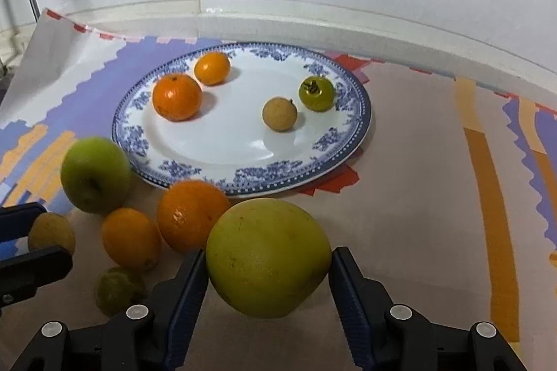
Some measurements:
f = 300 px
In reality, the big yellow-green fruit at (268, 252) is 0.045 meters wide.
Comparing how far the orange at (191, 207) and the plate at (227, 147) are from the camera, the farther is the plate.
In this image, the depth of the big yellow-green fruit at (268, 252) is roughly 0.100 meters.
